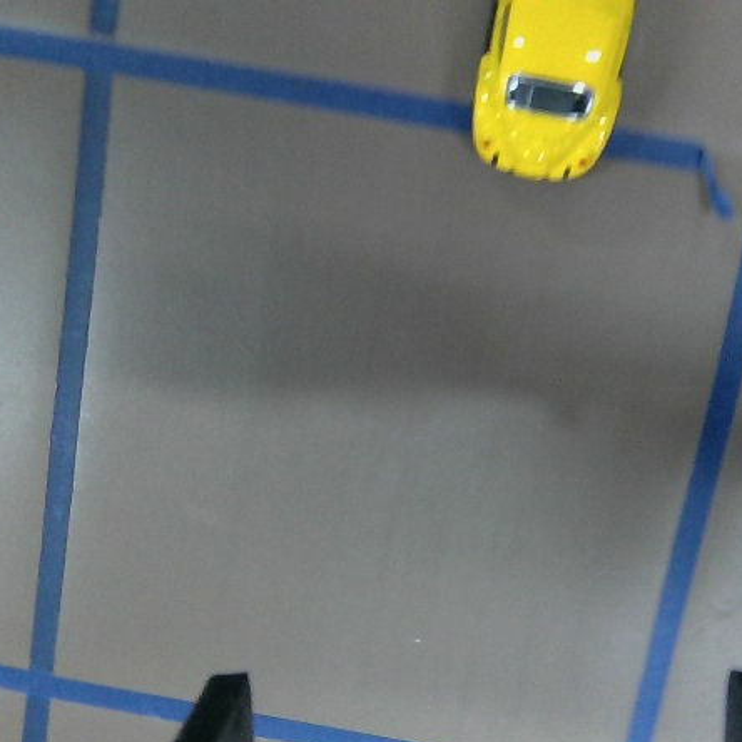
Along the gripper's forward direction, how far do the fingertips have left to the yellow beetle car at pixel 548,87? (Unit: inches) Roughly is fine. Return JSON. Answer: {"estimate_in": 4}
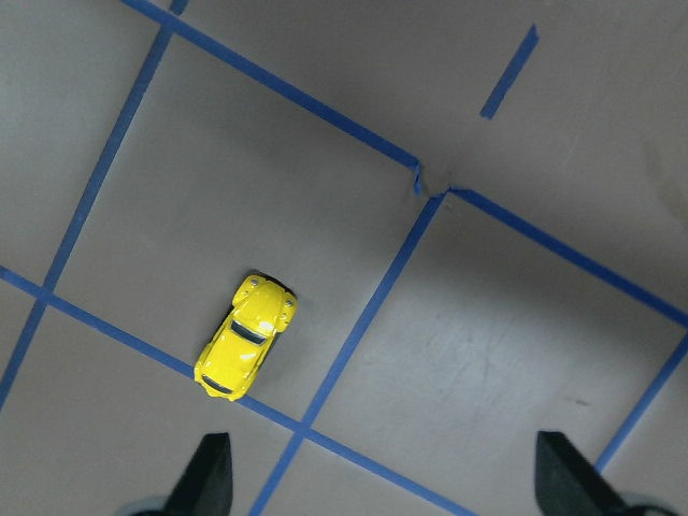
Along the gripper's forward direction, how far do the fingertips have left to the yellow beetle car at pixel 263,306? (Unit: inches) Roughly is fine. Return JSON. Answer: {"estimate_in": 8}
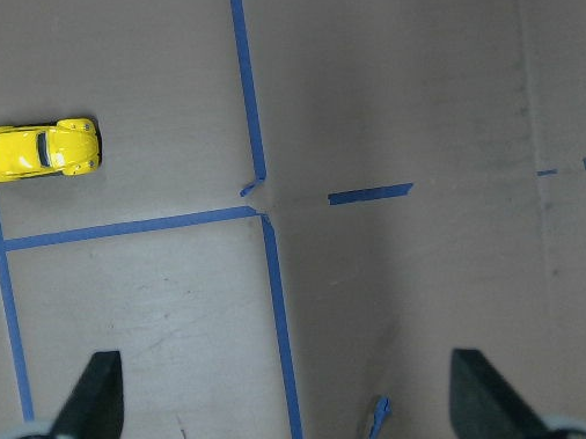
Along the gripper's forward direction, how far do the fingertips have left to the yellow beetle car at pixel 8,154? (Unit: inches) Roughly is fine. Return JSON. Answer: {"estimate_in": 12}
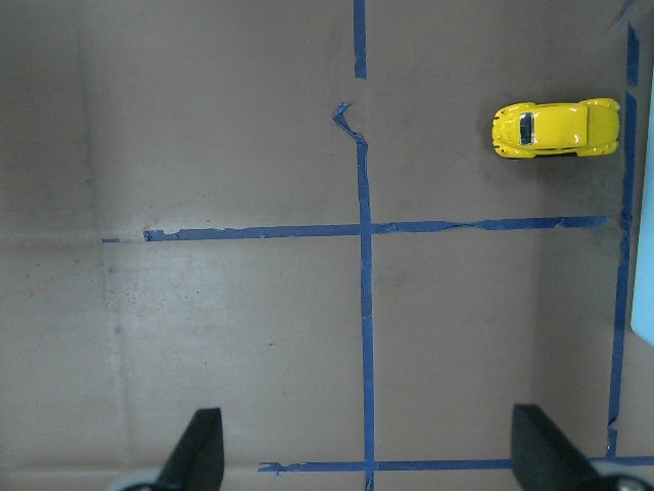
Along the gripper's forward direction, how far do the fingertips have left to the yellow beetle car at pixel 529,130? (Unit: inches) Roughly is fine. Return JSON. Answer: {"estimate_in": 10}
